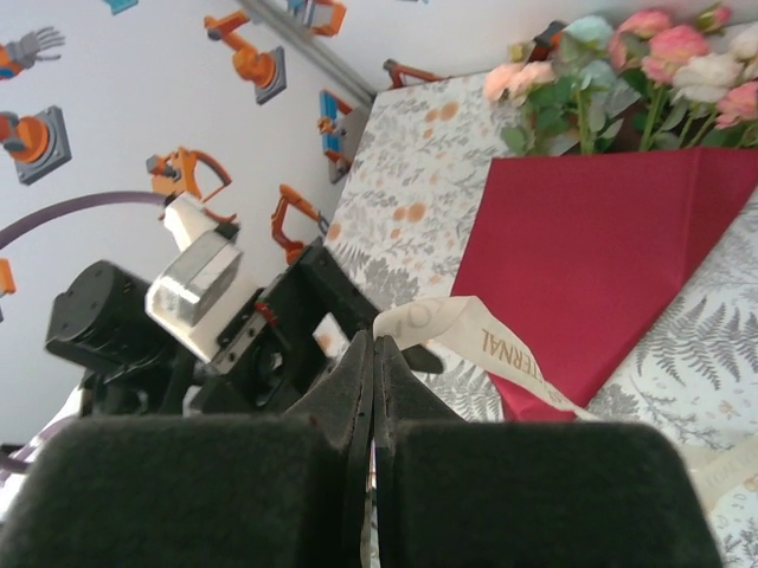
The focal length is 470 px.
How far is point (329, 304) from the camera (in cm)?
32.8
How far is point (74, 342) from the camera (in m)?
0.286
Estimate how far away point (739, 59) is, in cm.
51.4
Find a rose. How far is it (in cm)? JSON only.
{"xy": [706, 77], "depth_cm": 52.8}
